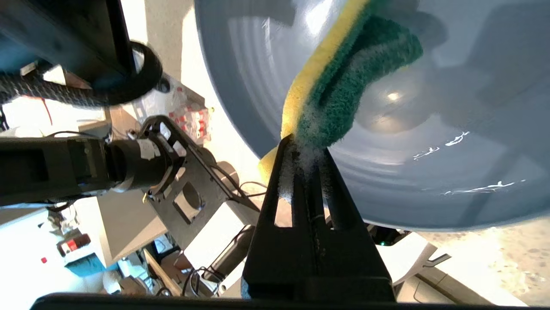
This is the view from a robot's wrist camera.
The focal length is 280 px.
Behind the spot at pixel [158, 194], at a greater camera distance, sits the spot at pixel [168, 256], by 125.8 cm.
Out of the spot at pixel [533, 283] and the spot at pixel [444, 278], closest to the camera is the spot at pixel [533, 283].
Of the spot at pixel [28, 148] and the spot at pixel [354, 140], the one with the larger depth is the spot at pixel [28, 148].
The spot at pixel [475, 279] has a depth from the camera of 21.4 cm.
